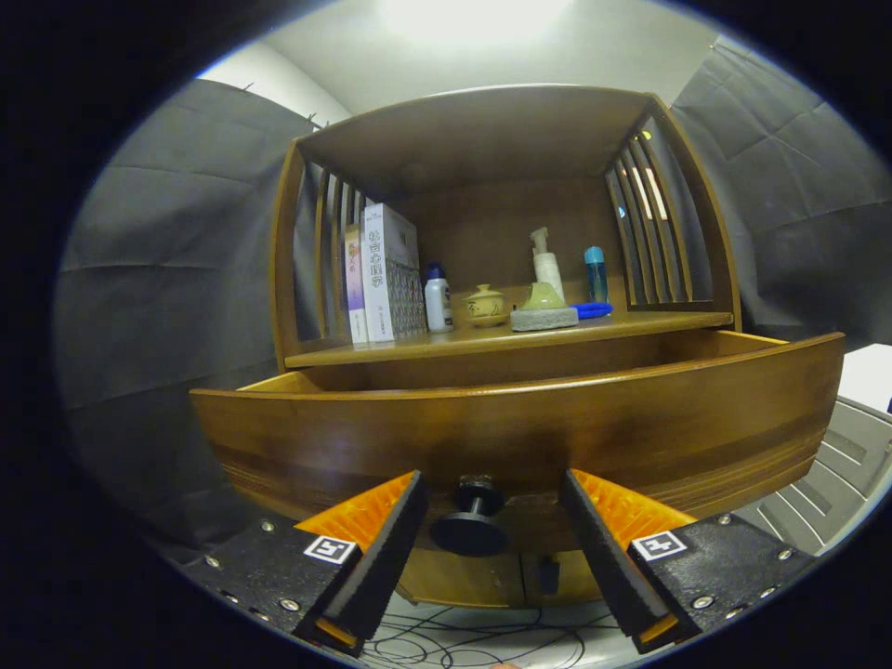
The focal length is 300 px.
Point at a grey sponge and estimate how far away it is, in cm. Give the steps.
Pixel: (531, 319)
Opposite edges: (511, 320), (578, 318)
Apparent span = √((578 − 511)² + (320 − 318)²) = 67 px
Actual span ≈ 7.2 cm
Depth = focal length × actual span ÷ apparent span = 300 × 7.2 ÷ 67 = 32.2 cm
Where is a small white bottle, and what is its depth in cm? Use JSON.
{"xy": [439, 321], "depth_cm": 50.4}
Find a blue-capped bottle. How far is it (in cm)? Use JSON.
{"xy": [596, 270], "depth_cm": 50.8}
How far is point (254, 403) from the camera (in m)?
0.149
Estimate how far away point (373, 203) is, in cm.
58.3
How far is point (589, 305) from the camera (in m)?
0.455
